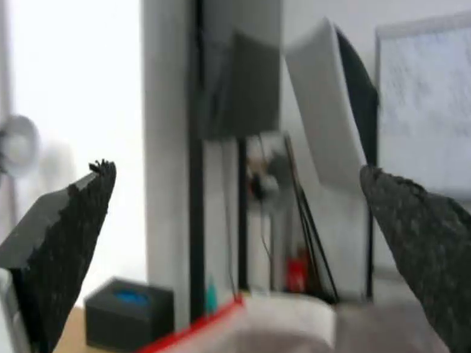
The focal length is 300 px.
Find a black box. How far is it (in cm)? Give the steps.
Pixel: (128, 315)
Edges: (85, 308), (174, 327)
Size in the image = sqrt((174 - 85)^2 + (327 - 308)^2) = 91 px
Actual size: about 22.8 cm
Distance from the camera = focal length * actual size / size in the image = 300 * 22.8 / 91 = 75.2 cm
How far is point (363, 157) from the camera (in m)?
1.445
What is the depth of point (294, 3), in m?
2.447
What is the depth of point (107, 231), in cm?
86.2
